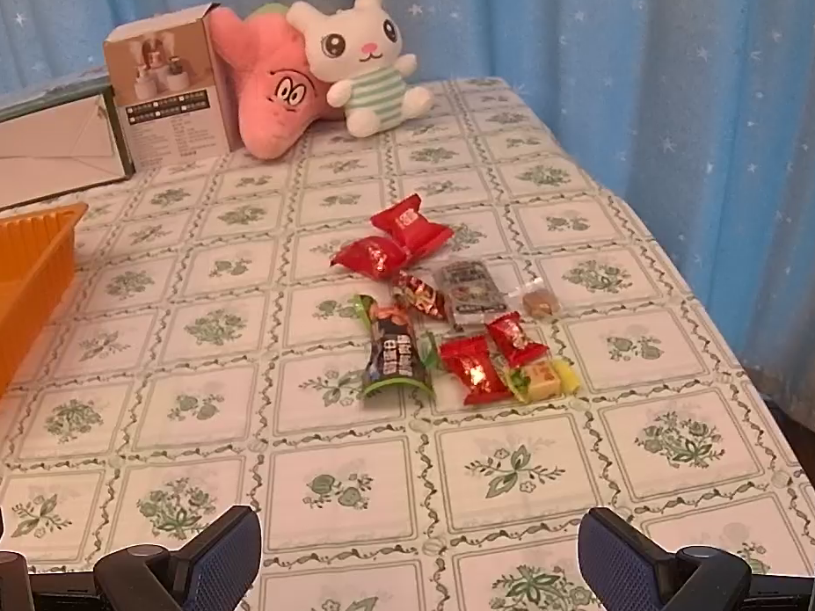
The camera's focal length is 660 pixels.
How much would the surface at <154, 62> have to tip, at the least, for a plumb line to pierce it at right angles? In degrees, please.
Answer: 87°.
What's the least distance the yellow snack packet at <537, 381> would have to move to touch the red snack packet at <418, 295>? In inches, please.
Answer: 3 in.
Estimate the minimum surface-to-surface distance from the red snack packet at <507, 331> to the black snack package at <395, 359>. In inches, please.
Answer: 2 in.
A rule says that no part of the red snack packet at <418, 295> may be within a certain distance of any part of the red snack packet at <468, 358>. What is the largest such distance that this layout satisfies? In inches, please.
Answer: 2 in.
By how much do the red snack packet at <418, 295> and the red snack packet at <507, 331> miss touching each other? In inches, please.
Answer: 2 in.
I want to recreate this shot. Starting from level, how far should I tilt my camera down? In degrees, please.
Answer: 36°.
